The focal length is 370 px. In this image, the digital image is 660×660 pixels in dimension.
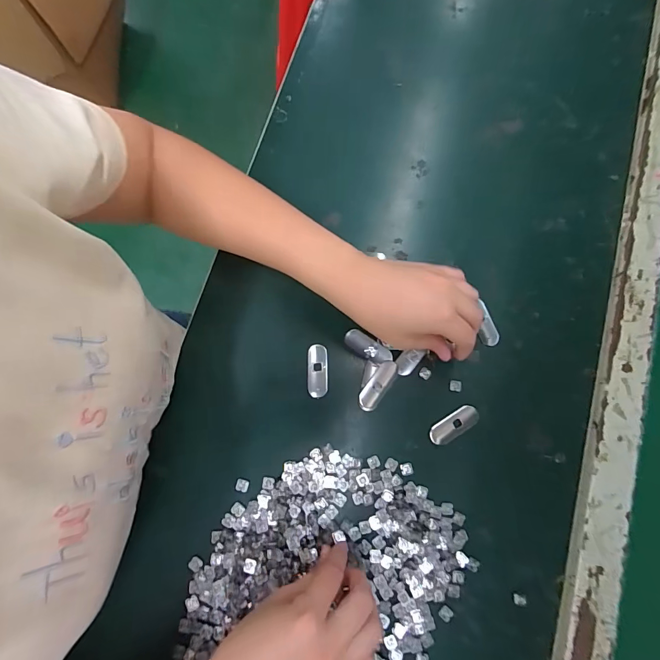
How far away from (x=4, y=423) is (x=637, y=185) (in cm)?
57.6

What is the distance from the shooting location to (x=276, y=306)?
36.9 cm

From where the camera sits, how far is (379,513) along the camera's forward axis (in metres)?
0.335

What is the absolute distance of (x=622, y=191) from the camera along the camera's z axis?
40.4 cm

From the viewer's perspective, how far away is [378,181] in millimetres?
404

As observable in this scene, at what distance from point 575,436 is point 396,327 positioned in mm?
216

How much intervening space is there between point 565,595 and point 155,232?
42.94 inches

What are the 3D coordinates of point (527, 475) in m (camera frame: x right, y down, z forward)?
(0.181, 0.133, 0.342)

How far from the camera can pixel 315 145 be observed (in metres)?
0.412

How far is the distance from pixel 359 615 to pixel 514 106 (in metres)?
0.514

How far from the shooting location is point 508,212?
397mm

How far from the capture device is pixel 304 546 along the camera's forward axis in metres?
0.324

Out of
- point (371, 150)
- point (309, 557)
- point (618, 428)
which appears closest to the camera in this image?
point (309, 557)

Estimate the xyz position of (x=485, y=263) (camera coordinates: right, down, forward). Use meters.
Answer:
(0.160, -0.068, 0.383)

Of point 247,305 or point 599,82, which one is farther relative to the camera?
point 599,82

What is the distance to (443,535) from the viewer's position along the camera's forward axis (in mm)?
332

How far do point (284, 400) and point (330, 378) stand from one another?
4.9 cm

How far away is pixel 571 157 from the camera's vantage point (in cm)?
41.2

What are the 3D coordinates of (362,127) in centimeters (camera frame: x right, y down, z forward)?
(3.6, -22.5, 41.6)

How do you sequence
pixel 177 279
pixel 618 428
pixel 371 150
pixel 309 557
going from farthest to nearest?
pixel 177 279, pixel 371 150, pixel 618 428, pixel 309 557

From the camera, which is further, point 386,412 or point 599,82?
point 599,82

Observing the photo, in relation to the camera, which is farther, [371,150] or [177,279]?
[177,279]

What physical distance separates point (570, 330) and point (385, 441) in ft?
0.710
